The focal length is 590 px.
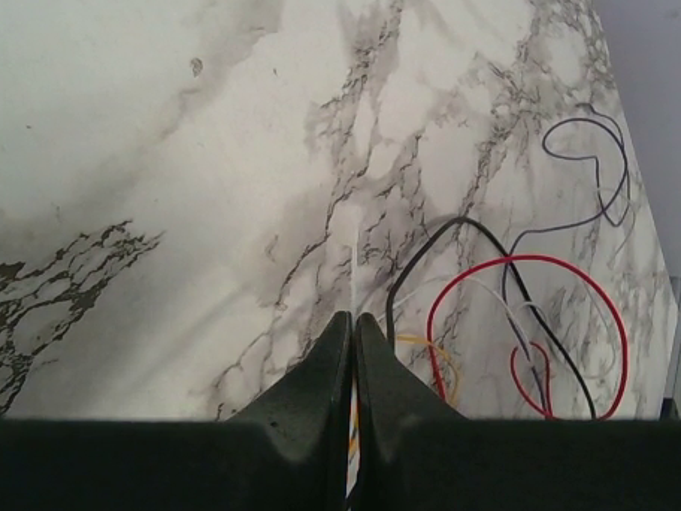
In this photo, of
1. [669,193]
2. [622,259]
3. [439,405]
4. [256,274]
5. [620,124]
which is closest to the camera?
[439,405]

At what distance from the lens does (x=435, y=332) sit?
259 millimetres

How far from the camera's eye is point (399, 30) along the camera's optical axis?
0.270 m

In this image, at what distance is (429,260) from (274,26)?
11.9cm

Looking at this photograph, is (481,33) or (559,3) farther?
(559,3)

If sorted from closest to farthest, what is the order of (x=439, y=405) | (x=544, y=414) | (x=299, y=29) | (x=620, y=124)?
1. (x=439, y=405)
2. (x=299, y=29)
3. (x=544, y=414)
4. (x=620, y=124)

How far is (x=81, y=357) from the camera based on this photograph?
14.0cm

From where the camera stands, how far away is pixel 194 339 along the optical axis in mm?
164

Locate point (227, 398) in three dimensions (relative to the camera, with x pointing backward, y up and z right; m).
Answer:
(-0.169, -0.041, -0.032)

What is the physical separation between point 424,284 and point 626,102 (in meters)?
0.528

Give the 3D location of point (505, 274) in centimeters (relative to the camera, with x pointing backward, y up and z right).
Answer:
(-32.0, -1.0, 9.1)

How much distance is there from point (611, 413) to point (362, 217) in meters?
0.306

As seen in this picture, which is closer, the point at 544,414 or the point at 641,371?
the point at 544,414

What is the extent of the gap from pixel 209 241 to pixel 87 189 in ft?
0.124

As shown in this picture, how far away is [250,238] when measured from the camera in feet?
0.602

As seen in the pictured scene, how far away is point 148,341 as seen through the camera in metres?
0.153

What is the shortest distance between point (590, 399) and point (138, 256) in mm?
346

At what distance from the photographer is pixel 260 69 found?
197 millimetres

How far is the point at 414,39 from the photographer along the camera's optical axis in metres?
0.280

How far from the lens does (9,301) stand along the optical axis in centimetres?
12.9

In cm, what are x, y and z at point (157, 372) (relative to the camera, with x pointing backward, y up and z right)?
(-15.4, -3.0, -4.7)

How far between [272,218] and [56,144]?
0.230 ft

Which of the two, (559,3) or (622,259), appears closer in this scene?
(559,3)
